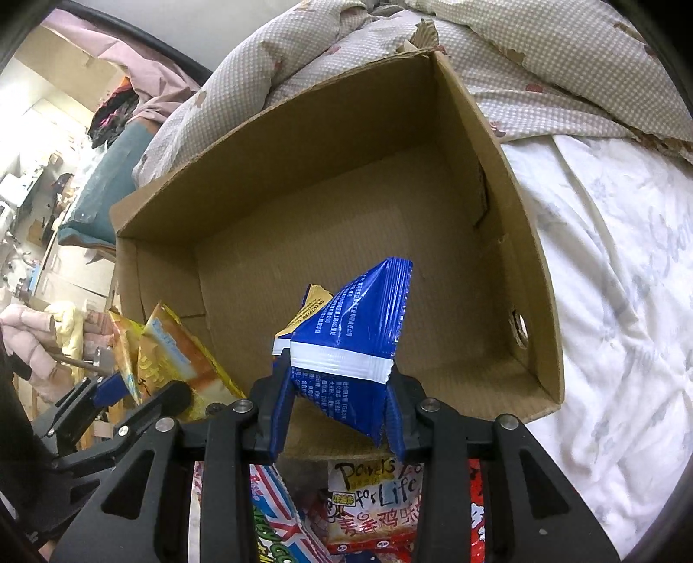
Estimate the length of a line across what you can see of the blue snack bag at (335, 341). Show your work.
Real size ≈ 4.0 cm
Endpoints: (292, 333), (394, 352)
Size in pixels = sqrt((394 - 292)^2 + (352 - 333)^2) = 104 px
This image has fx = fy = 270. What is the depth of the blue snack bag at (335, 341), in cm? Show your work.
Depth = focal length * real size / size in pixels = 270 * 4.0 / 104 = 10.4 cm
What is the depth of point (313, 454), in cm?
11.6
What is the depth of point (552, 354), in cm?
8.0
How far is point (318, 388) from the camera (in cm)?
9.5
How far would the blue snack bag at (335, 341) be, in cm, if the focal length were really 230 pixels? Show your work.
Depth = focal length * real size / size in pixels = 230 * 4.0 / 104 = 8.8 cm
